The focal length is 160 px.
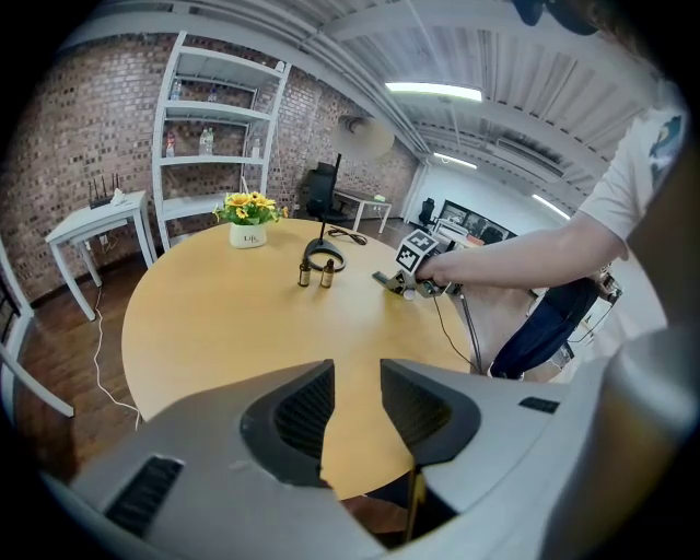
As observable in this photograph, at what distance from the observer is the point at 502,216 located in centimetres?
386.5

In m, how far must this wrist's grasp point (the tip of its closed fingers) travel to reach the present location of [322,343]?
0.218

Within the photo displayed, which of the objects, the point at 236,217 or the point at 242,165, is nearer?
the point at 236,217

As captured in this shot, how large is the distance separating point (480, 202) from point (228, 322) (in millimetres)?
6173

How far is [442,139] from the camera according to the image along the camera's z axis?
308.8 cm

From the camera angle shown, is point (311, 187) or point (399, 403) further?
point (311, 187)

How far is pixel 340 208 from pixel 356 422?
8.932ft

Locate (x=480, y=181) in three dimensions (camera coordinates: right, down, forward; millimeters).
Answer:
(3899, -2893, 3924)

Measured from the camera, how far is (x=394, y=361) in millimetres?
102

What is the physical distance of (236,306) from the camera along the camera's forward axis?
1.005 feet

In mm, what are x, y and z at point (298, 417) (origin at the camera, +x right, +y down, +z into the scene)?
(-31, 79, 72)

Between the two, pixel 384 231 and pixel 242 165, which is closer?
pixel 242 165

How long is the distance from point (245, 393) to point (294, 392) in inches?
1.00

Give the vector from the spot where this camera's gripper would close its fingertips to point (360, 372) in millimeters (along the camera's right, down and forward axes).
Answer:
(3, 123, 161)

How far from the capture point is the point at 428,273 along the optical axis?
370 millimetres

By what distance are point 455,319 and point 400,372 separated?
498mm

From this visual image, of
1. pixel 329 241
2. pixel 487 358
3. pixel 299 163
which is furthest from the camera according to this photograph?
pixel 299 163

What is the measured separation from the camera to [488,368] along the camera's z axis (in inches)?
49.16

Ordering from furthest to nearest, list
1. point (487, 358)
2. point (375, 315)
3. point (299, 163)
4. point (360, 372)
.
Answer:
point (299, 163)
point (487, 358)
point (375, 315)
point (360, 372)

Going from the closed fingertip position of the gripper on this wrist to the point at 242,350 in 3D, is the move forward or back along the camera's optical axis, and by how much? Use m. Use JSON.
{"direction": "forward", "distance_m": 0.128}

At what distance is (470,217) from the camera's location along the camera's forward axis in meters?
4.456

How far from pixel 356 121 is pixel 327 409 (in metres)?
0.509

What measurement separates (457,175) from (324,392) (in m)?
6.227

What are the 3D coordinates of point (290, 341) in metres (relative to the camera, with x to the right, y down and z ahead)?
(-0.119, 0.126, 0.284)

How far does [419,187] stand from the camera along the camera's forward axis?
199.64 inches

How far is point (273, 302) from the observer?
350mm

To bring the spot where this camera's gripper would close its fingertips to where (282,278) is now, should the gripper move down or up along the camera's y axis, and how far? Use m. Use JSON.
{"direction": "up", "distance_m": 0.044}
